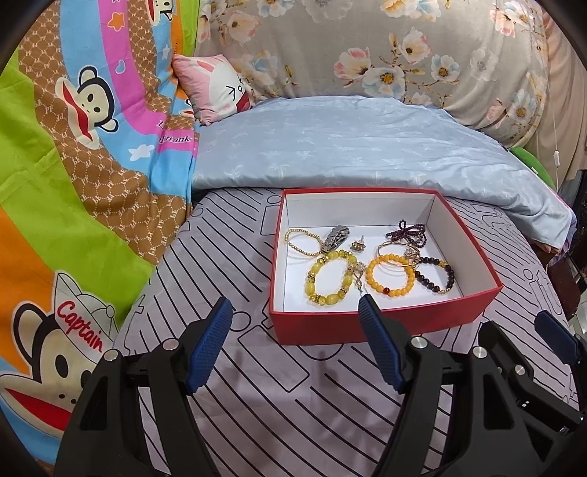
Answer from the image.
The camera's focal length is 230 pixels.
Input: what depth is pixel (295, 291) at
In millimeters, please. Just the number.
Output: 249
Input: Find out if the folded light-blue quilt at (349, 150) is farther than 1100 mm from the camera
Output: No
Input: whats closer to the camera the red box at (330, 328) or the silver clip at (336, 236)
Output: red box
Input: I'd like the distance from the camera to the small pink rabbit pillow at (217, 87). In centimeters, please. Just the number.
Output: 71.5
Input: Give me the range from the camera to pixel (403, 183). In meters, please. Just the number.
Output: 0.371
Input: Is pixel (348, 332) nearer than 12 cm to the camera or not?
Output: No
